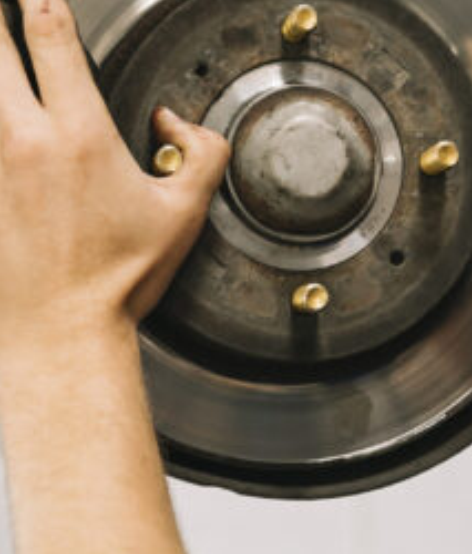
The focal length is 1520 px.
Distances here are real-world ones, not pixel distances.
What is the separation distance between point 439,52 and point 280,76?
0.08 meters

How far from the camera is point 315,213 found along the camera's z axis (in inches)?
25.8

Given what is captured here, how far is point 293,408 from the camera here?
705 mm

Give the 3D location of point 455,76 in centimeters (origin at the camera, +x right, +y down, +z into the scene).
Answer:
(10, -9, 70)

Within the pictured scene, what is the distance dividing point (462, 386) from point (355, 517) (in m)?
3.52

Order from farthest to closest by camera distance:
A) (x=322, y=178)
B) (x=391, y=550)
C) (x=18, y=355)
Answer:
(x=391, y=550)
(x=322, y=178)
(x=18, y=355)

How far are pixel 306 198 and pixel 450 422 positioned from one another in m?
0.14

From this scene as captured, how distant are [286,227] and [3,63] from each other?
0.16m

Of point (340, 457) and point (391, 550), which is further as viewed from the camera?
point (391, 550)

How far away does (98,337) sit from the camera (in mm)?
526

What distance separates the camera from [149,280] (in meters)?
0.56

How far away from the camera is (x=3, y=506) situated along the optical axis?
13.5ft

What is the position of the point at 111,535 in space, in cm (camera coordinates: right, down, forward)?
(-4, 8, 49)

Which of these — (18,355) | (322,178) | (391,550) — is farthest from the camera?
(391,550)

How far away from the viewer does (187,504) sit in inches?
161

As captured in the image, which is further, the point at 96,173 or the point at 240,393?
the point at 240,393

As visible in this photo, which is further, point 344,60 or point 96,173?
point 344,60

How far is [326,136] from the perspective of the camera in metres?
0.66

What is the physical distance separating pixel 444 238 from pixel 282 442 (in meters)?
0.12

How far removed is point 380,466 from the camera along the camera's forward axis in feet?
2.33

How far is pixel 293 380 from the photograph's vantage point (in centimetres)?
70

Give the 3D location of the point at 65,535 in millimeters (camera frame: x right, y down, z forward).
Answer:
(-55, 84, 494)

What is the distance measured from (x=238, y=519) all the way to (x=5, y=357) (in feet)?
11.9
